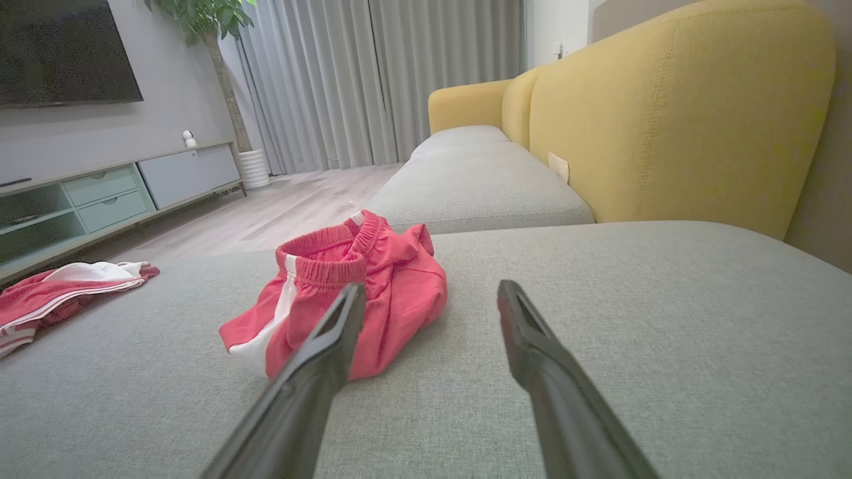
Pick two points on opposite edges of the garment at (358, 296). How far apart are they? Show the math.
Real span: about 18.0 cm
Opposite edges: (227, 350), (438, 264)
Apparent span = sqrt((438 - 227)^2 + (350 - 264)^2) = 228 px
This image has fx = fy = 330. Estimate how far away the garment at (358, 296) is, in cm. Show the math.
Depth = focal length * real span / apparent span = 330 * 18.0 / 228 = 26.1 cm
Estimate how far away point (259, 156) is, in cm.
335.2
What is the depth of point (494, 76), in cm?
347.3
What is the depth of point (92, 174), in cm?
177.4
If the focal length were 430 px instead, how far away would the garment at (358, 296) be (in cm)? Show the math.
Depth = focal length * real span / apparent span = 430 * 18.0 / 228 = 33.9 cm
